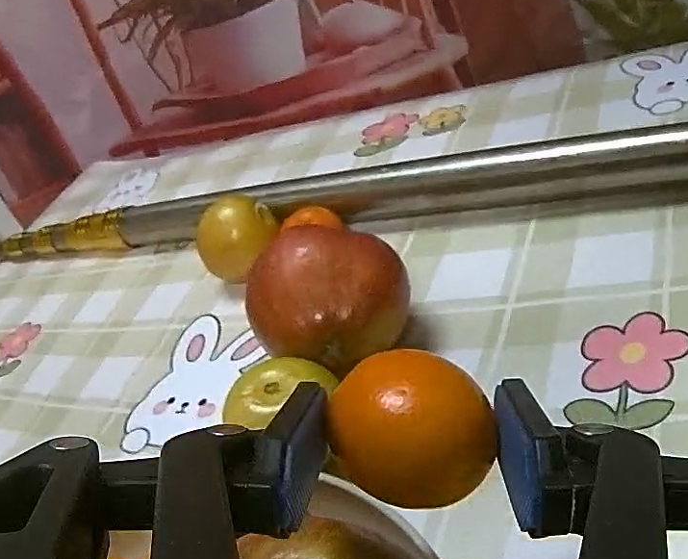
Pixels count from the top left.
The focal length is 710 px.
Prompt: What is the distance between the camera and the spot at pixel <667, 357> (cm)?
Response: 23.6 cm

Prompt: Taking 74 cm as the threshold, is the spot at pixel <674, 64> beyond it from the camera?
Response: no

Prompt: How far into the scene is the spot at pixel <193, 450>, counting from the camera (cm)?
Response: 9.8 cm

Prompt: Between the spot at pixel <161, 71> and the spot at pixel <394, 305>, what's closest to the camera?
Response: the spot at pixel <394, 305>

Prompt: What distance separates the spot at pixel <305, 30> from the camera (cm)?
Response: 70.6 cm

Prompt: Checking: how far is the spot at pixel <632, 171> from my camera right now (cm)?
Response: 29.7 cm

